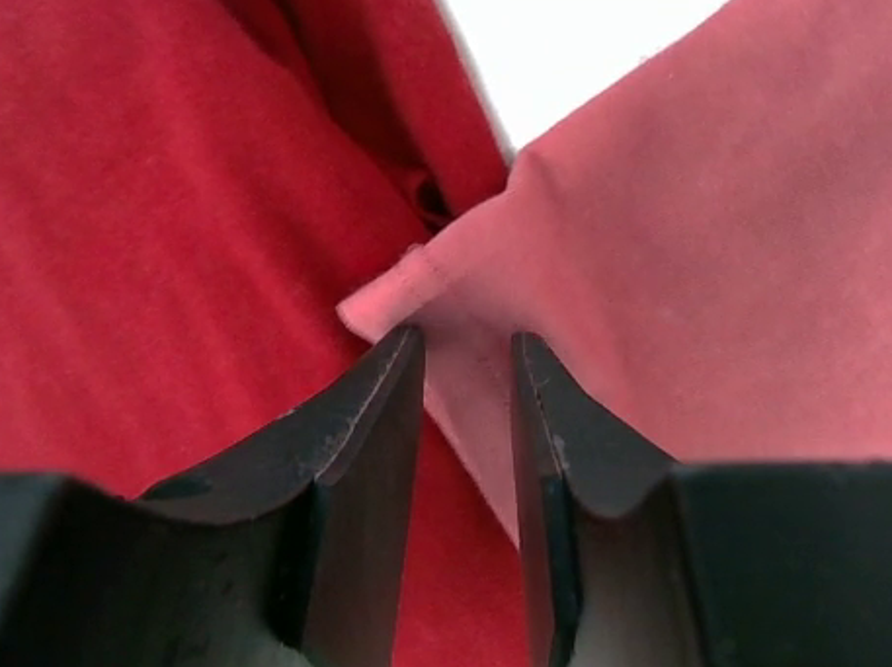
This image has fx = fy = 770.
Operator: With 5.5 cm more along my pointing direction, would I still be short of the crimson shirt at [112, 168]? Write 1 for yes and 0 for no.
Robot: 0
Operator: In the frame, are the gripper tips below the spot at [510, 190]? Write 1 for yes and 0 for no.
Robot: 1.
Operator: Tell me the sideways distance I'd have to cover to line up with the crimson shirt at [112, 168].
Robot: Best guess: 2.7 in left.
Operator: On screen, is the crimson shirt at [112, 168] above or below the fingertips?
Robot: The crimson shirt at [112, 168] appears above the fingertips in the camera image.
